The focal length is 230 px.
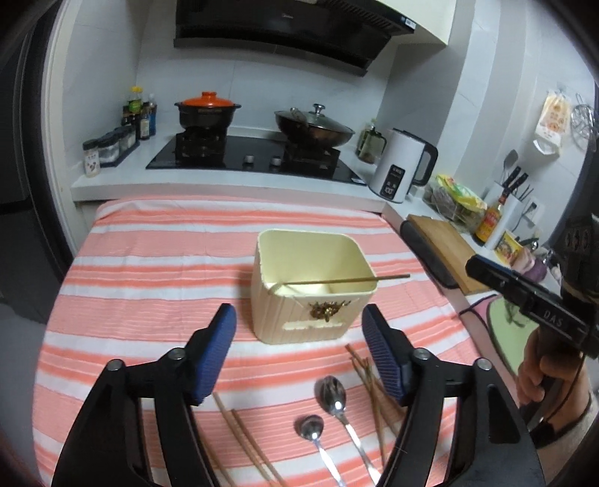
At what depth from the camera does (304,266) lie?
1.343 feet

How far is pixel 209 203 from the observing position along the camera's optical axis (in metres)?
0.550

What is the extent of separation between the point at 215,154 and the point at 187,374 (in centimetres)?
78.8

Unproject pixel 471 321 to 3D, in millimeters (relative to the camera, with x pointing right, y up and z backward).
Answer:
(405, -173, -405)

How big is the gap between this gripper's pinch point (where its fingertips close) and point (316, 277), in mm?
302

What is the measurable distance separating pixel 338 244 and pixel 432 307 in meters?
0.289

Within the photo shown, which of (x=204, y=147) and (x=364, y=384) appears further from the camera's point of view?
(x=204, y=147)

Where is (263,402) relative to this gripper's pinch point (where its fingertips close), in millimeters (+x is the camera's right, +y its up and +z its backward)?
(-46, -175, -130)

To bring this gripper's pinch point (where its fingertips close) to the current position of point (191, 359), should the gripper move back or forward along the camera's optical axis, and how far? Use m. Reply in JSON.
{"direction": "back", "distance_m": 0.055}

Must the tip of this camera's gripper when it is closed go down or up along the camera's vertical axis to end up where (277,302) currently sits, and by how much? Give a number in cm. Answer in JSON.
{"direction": "down", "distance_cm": 3.0}

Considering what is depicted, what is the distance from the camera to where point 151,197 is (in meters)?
0.507

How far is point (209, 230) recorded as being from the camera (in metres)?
0.503

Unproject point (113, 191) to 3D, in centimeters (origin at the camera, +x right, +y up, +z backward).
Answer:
(-51.2, 15.5, -48.1)

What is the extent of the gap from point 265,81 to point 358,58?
0.453m

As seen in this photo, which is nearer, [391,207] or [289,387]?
[289,387]

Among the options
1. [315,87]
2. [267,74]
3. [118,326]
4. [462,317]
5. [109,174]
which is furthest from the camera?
[315,87]

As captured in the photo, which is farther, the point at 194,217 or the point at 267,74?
the point at 267,74

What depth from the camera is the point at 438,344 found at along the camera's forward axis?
38.8 cm

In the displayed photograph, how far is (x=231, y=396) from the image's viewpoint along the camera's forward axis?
0.256m

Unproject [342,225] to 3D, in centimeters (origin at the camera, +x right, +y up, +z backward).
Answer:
(13.0, 6.4, -65.2)

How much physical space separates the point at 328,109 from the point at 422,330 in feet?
3.562

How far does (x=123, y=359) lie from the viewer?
9.38 inches

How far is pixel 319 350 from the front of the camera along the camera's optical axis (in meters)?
0.345

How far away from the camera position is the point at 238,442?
0.206m

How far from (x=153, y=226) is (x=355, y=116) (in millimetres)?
1107

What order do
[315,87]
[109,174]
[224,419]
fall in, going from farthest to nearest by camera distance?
[315,87]
[109,174]
[224,419]

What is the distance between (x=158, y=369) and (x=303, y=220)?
572mm
